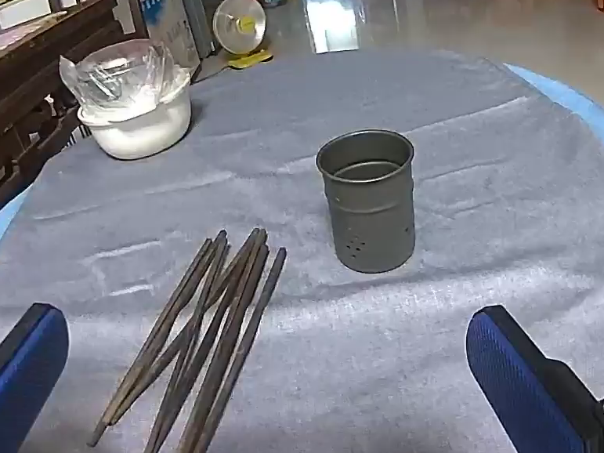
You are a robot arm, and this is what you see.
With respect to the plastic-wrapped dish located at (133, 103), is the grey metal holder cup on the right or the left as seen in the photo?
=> right
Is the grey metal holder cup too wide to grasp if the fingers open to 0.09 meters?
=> no
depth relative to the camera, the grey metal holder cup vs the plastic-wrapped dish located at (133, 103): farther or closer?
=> closer
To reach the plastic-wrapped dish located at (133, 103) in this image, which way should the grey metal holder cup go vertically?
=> up
